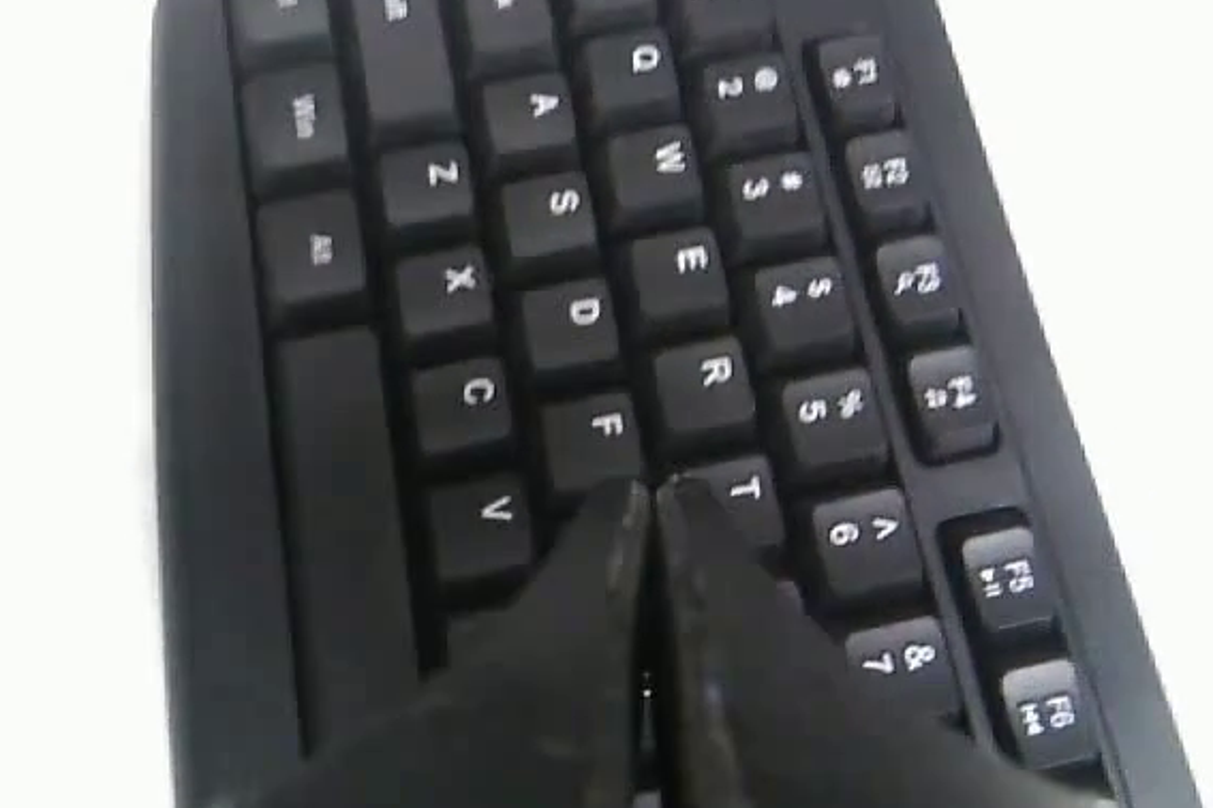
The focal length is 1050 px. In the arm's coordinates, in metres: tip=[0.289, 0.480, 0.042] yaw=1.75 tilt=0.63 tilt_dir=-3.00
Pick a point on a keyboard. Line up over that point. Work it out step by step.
Keyboard: at (570, 187)
Where the gripper would land: (636, 610)
Error right in the image ≈ -0.011 m
Error up in the image ≈ 0.068 m
Image right, in the arm's axes = (cos(yaw), sin(yaw)) = (cos(1.75), sin(1.75)) = (-0.178, 0.984)
Image up, in the arm's axes = (-sin(yaw), cos(yaw)) = (-0.984, -0.178)
Move = error right × image right + error up × image up = -0.011 × (-0.178, 0.984) + 0.068 × (-0.984, -0.178) = (-0.065, -0.023) m
New position = tip + move = (0.289, 0.480) + (-0.065, -0.023) = (0.224, 0.457) m
Length of the move = √((-0.065)² + (-0.023)²) = 0.069 m
Lined up already (within 0.02 m)? 0.069 ≥ 0.02, so no
